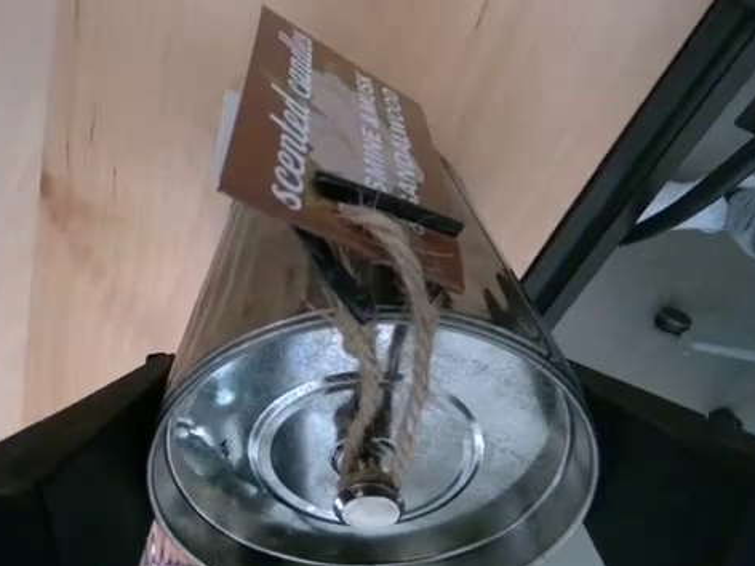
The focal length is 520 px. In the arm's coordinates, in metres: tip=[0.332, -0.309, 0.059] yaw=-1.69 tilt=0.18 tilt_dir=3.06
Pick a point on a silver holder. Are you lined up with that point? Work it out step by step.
Silver holder: at (375, 456)
Going straight down, the gripper lands at: (363, 383)
Gap right in the image ≈ -0.001 m
Gap up in the image ≈ 0.008 m, ignoring height (the point only appears below the landing spot because of the viewpoint)
Image right, in the arm's axes = (cos(yaw), sin(yaw)) = (cos(-1.69), sin(-1.69)) = (-0.119, -0.993)
Image up, in the arm's axes = (-sin(yaw), cos(yaw)) = (0.993, -0.119)
Move = gap right × image right + gap up × image up = -0.001 × (-0.119, -0.993) + 0.008 × (0.993, -0.119) = (0.008, 0.000) m
Goal = tip + move = (0.332, -0.309) + (0.008, 0.000) = (0.340, -0.309) m
Distance to move = √(0.008² + 0.000²) = 0.008 m
Lined up (within 0.02 m)? 0.008 < 0.02, so yes
